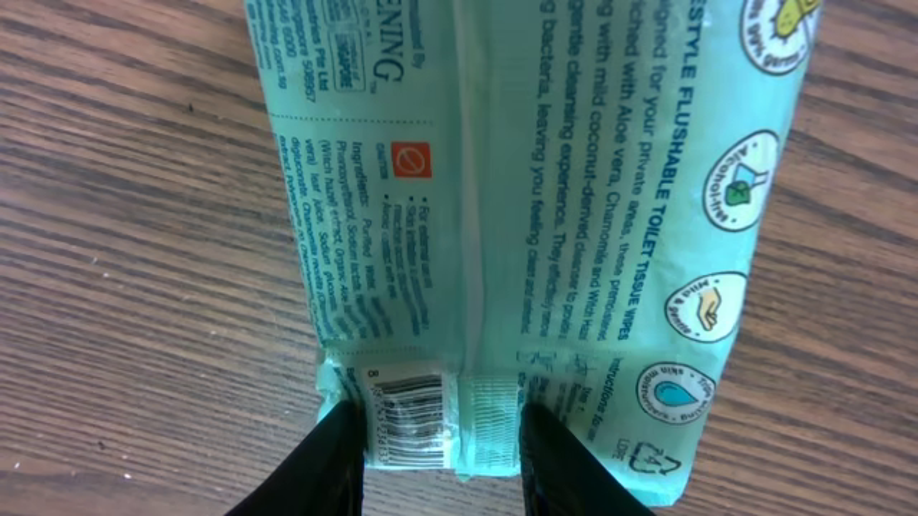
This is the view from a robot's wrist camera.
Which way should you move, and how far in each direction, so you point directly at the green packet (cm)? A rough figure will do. 1 cm right, then 6 cm up
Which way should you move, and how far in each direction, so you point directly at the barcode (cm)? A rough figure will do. 1 cm left, then 1 cm up
